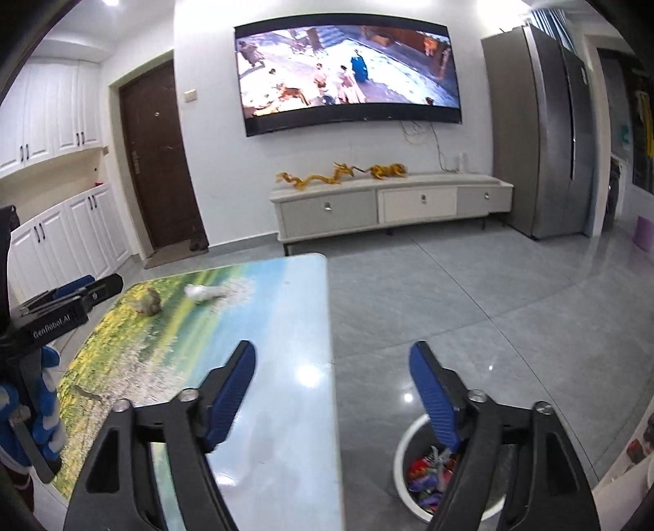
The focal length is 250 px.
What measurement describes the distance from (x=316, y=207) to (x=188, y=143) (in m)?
1.053

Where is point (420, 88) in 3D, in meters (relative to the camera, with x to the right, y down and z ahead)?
(0.610, -1.312, 1.303)

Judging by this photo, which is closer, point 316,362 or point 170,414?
point 170,414

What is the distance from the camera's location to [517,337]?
78.6 cm

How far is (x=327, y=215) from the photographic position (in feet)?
4.894

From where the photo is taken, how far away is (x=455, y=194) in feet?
4.977

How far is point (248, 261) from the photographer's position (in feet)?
5.427

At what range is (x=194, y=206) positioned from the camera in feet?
6.920

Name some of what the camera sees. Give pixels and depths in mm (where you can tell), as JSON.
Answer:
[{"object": "tissue", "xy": [203, 293], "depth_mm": 425}, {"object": "wrapper", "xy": [148, 301], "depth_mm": 410}, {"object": "white trash bin", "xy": [409, 445], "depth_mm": 361}, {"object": "small grey scrap", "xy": [88, 393]}]

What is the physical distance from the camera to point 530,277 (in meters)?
1.094

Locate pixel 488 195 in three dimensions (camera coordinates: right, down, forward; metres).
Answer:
(1.154, -0.613, 1.537)

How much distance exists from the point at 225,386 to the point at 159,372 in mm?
322

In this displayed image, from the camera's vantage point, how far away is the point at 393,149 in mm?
1577

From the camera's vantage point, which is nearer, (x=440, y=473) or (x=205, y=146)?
(x=440, y=473)

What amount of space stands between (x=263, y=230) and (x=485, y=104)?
2.107m

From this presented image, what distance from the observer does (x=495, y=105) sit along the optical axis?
1.363 meters

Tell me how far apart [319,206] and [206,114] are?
1045 mm

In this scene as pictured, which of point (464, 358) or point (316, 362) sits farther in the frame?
point (464, 358)
